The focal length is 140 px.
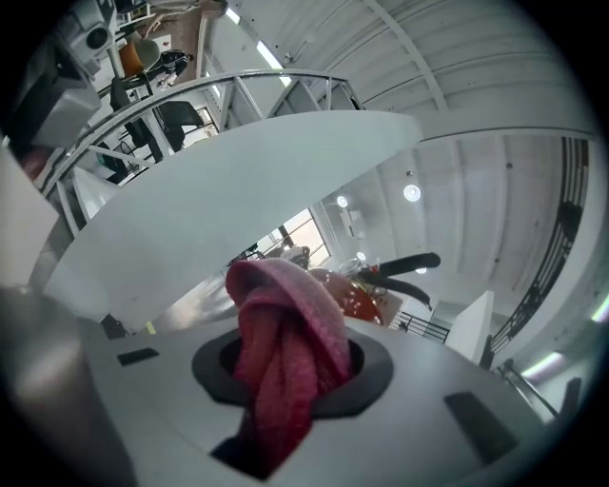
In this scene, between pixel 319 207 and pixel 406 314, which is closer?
pixel 406 314

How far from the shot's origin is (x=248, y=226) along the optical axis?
0.341 m

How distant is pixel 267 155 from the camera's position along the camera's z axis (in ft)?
1.147

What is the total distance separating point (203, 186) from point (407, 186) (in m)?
4.738

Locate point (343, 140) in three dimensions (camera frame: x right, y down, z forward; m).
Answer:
(0.163, -0.391, 0.465)

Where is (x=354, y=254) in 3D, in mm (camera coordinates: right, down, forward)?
(3118, 647, 7945)

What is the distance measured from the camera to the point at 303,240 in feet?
24.521

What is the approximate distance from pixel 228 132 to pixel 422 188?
582.4cm

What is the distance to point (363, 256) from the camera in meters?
7.190

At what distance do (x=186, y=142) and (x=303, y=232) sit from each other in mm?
6780

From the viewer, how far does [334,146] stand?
1.468ft

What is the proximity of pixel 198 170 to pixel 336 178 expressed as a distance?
0.408 meters

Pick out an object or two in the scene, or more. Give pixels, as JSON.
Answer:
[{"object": "cloth", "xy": [286, 352]}, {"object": "extinguisher", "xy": [356, 291]}]

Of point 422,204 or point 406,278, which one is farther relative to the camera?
point 406,278

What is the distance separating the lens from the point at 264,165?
0.347 m

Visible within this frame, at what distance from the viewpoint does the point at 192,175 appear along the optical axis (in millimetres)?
270

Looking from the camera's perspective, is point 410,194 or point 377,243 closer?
point 410,194

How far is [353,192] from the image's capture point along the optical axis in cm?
612.2
